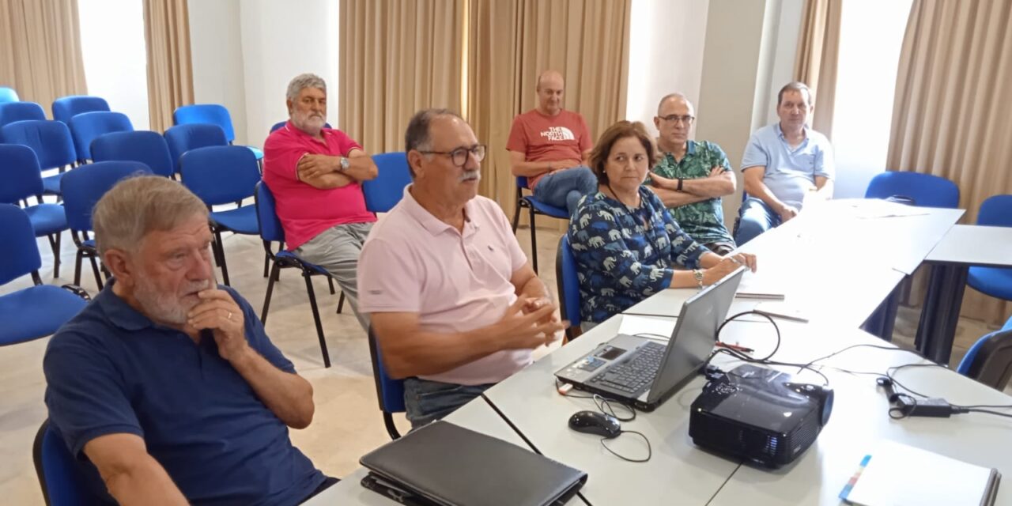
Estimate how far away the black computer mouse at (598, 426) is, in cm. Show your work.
Opposite edges: (569, 419), (622, 431)
True size ≈ 10.7 cm
Size in the image = √((622 − 569)² + (431 − 419)²) = 54 px
Focal length ≈ 680 px
Distance = focal length × true size / size in the image = 680 × 10.7 / 54 = 134.7 cm
